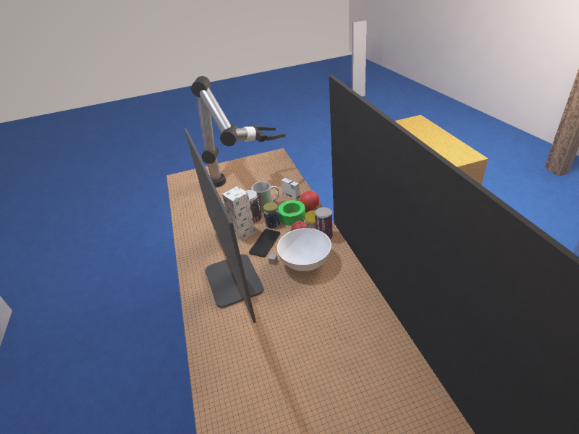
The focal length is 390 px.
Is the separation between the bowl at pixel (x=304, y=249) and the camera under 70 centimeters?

No

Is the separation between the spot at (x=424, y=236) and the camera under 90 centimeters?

No

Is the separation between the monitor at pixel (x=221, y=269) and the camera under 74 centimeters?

No

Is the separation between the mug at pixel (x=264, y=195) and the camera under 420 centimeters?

Yes

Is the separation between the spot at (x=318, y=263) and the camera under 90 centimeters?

No

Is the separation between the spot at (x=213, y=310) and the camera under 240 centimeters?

Yes

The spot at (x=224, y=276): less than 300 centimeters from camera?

Yes

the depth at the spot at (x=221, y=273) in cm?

144 centimeters

